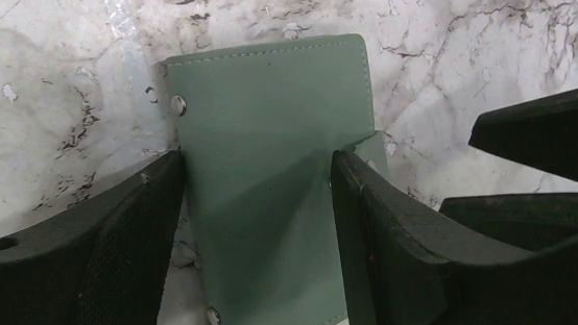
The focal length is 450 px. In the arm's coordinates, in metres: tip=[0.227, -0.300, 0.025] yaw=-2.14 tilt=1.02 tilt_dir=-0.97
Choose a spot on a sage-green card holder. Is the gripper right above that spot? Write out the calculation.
Sage-green card holder: pixel (275, 96)
Spot straight below the gripper: (252, 160)
Error right in the image ≈ 0.008 m
Error up in the image ≈ 0.021 m
Image right, in the arm's axes = (cos(yaw), sin(yaw)) = (cos(-2.14), sin(-2.14)) = (-0.539, -0.842)
Image up, in the arm's axes = (-sin(yaw), cos(yaw)) = (0.842, -0.539)
Move = error right × image right + error up × image up = 0.008 × (-0.539, -0.842) + 0.021 × (0.842, -0.539) = (0.013, -0.018) m
New position = tip + move = (0.227, -0.300) + (0.013, -0.018) = (0.240, -0.318) m
Distance to move = √(0.013² + (-0.018)²) = 0.022 m
Lined up (within 0.02 m)? 0.022 ≥ 0.02, so no
